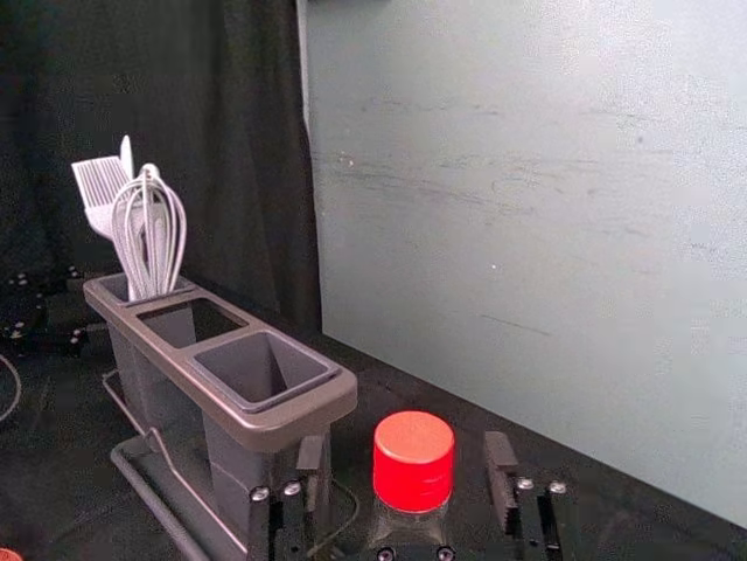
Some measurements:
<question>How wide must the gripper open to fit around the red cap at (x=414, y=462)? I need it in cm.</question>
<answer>2.9 centimetres or so.</answer>
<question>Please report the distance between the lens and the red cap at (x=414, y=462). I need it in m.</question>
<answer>The depth is 0.153 metres.</answer>
